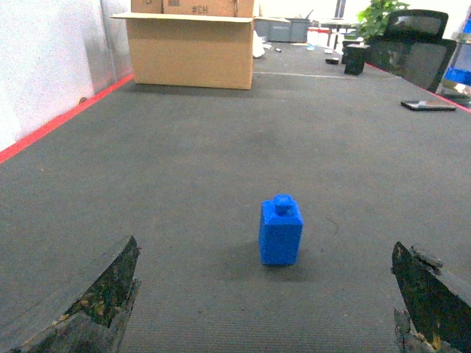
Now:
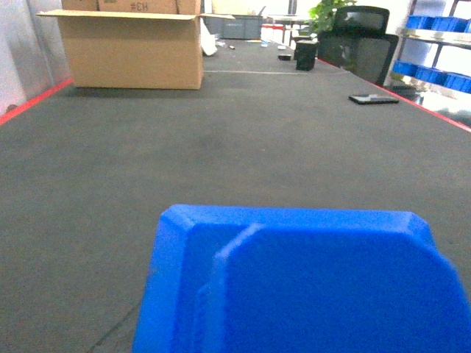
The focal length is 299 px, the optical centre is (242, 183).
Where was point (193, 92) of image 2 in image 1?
[245, 91]
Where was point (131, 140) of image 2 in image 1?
[190, 134]
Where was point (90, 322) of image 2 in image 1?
[169, 288]
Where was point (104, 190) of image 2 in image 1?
[170, 177]
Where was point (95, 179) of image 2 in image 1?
[161, 167]
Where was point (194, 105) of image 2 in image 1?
[246, 104]
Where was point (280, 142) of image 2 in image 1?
[332, 143]
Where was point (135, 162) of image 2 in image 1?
[196, 153]
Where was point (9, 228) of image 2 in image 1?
[93, 203]
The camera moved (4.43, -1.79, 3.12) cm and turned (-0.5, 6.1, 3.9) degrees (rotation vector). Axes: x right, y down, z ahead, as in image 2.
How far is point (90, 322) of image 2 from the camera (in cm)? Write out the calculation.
In image 1: (169, 288)
Lens distortion: small
Corrected for the turn = (169, 288) rotated by (0.5, -6.1, -3.9) degrees = (142, 294)
Disparity in x = 142 - 90 = 52 px
Pixels from centre = 142 - 242 = -100 px
Depth = (focal length * move right - pixels from centre * move ahead) / disparity = (299 * 4.43 - (-100) * 3.12) / 52 = (1324.57 - (-312)) / 52 = 1636.57 / 52 = 31.5 cm
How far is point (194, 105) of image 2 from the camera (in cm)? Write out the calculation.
In image 1: (246, 104)
Lens distortion: small
Corrected for the turn = (246, 104) rotated by (0.5, -6.1, -3.9) degrees = (209, 102)
Disparity in x = 209 - 194 = 15 px
Pixels from centre = 209 - 242 = -33 px
Depth = (focal length * move right - pixels from centre * move ahead) / disparity = (299 * 4.43 - (-33) * 3.12) / 15 = (1324.57 - (-102.96)) / 15 = 1427.53 / 15 = 95.2 cm
